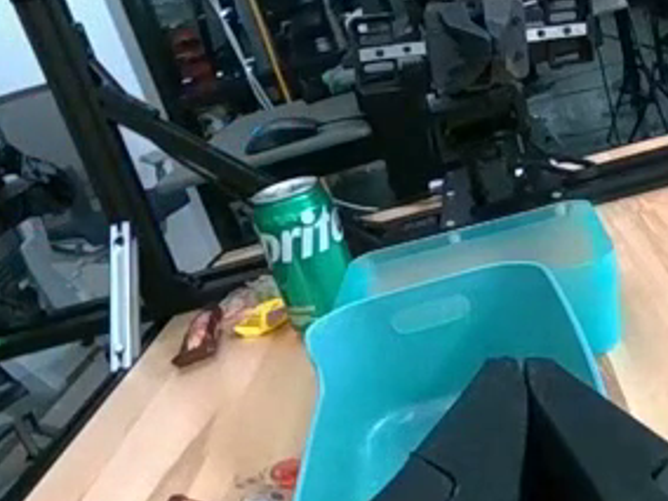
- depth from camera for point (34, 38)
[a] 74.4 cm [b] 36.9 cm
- a
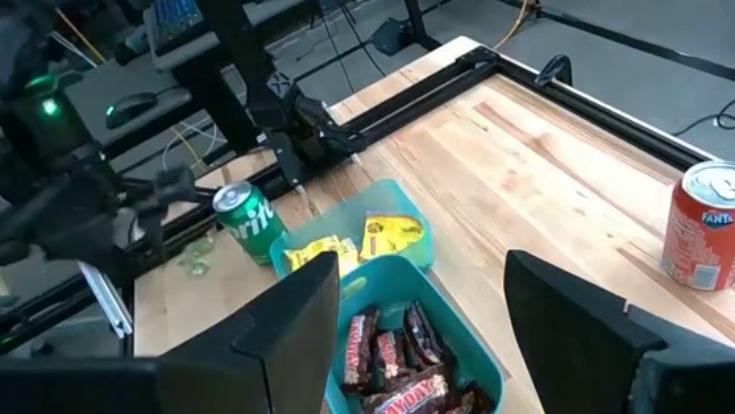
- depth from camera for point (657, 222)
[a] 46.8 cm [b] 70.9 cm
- a
